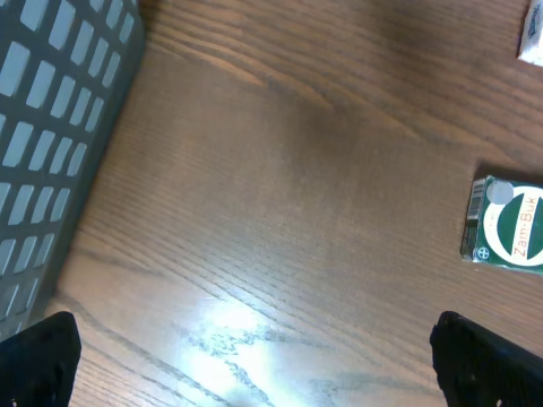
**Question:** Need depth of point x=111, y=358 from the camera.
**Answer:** 0.307 m

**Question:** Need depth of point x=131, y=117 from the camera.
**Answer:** 0.317 m

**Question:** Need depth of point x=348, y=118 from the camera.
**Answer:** 0.304 m

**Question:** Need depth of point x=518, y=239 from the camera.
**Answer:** 0.267 m

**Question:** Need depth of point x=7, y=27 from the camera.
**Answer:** 0.161 m

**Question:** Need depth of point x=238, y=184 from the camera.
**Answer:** 0.307 m

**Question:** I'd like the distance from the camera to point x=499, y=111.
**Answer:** 0.296 m

